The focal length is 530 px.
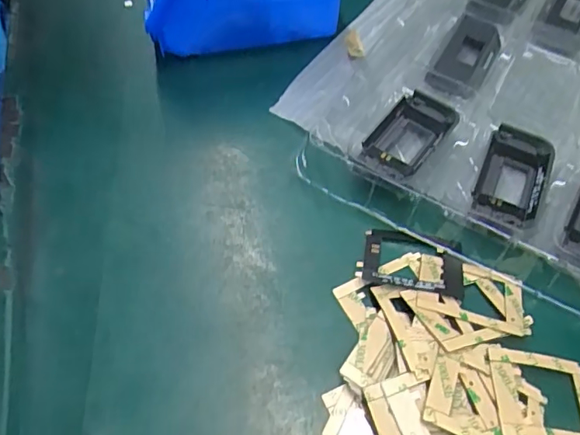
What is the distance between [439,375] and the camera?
23.6 centimetres

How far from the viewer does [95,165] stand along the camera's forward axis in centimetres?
33.3

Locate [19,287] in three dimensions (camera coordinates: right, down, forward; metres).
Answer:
(-0.146, 0.038, 0.289)

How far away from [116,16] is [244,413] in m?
0.335

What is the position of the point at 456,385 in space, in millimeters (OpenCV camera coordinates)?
(74, 75, 236)

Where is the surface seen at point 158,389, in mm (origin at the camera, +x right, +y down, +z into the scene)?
(-62, 82, 253)

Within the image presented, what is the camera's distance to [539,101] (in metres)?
0.354

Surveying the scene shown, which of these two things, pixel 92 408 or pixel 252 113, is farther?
pixel 252 113

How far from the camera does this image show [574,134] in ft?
1.088

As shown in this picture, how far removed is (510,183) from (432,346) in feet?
0.409

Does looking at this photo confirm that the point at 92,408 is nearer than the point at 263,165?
Yes

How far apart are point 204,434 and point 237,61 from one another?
0.252 meters

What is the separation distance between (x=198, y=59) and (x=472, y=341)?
266 millimetres

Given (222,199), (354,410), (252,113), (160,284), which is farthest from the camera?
(252,113)

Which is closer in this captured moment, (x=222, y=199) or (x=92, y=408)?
(x=92, y=408)

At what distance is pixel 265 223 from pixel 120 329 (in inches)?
3.83

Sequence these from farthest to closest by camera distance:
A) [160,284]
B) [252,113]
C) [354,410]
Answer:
[252,113]
[160,284]
[354,410]

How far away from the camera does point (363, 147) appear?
1.024 feet

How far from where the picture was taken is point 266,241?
300 mm

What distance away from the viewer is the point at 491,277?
0.282 meters

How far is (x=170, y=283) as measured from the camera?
28.5cm

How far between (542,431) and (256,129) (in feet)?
0.751

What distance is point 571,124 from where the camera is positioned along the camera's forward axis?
0.337 meters
